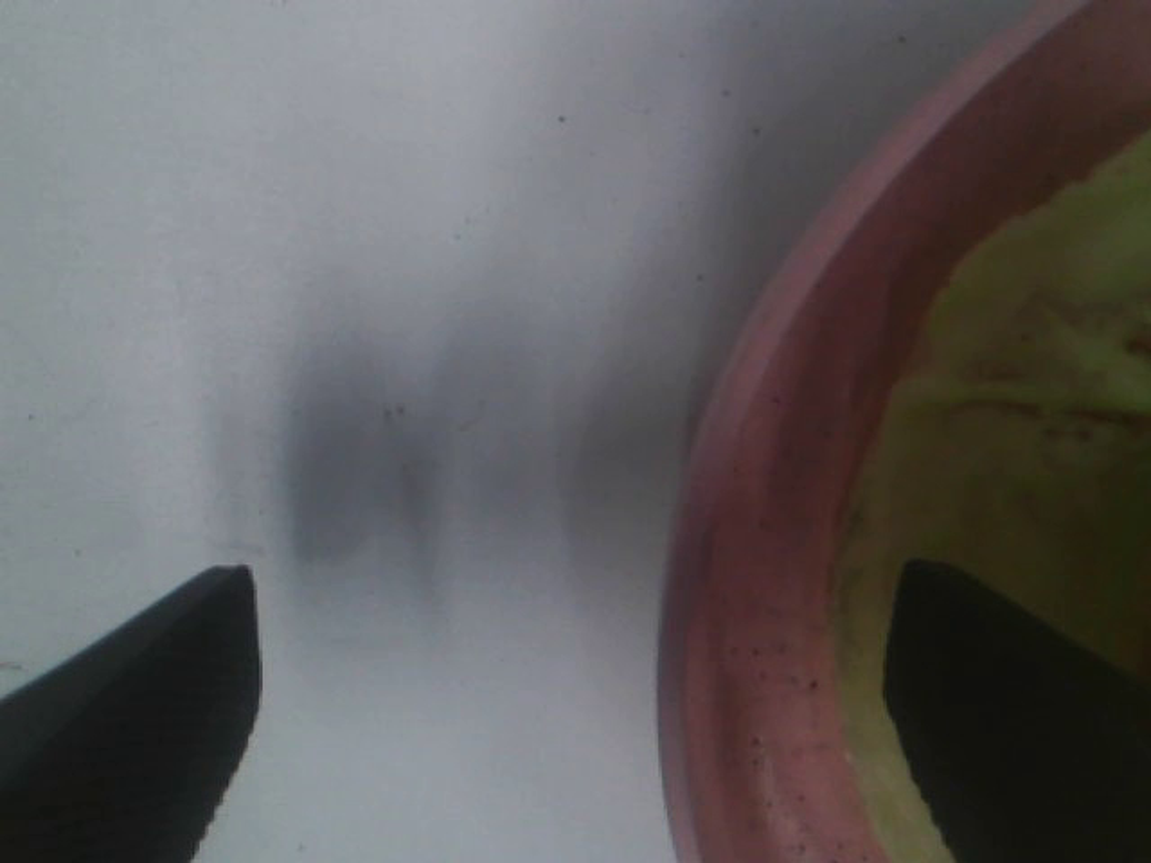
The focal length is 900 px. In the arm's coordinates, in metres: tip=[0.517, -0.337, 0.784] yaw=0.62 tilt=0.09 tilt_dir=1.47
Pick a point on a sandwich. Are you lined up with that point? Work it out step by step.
Sandwich: at (1018, 414)
Going straight down, the gripper lands at: (566, 570)
Offset right in the image ≈ 0.057 m
Offset up in the image ≈ 0.030 m
Image right, in the arm's axes = (cos(yaw), sin(yaw)) = (cos(0.62), sin(0.62)) = (0.814, 0.581)
Image up, in the arm's axes = (-sin(yaw), cos(yaw)) = (-0.581, 0.814)
Move = offset right * image right + offset up * image up = 0.057 * (0.814, 0.581) + 0.030 * (-0.581, 0.814) = (0.029, 0.058) m
Target = tip + move = (0.517, -0.337) + (0.029, 0.058) = (0.546, -0.279) m
Distance to move = sqrt(0.029^2 + 0.058^2) = 0.065 m
Lined up (within 0.02 m)? 0.065 >= 0.02, so no
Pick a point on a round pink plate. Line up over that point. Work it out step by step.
Round pink plate: at (756, 542)
Going straight down, the gripper lands at: (566, 570)
Offset right in the image ≈ 0.026 m
Offset up in the image ≈ 0.010 m
Image right, in the arm's axes = (cos(yaw), sin(yaw)) = (cos(0.62), sin(0.62)) = (0.814, 0.581)
Image up, in the arm's axes = (-sin(yaw), cos(yaw)) = (-0.581, 0.814)
Move = offset right * image right + offset up * image up = 0.026 * (0.814, 0.581) + 0.010 * (-0.581, 0.814) = (0.015, 0.023) m
Target = tip + move = (0.517, -0.337) + (0.015, 0.023) = (0.532, -0.314) m
Distance to move = sqrt(0.015^2 + 0.023^2) = 0.027 m
Already lined up (within 0.02 m)? 0.027 >= 0.02, so no
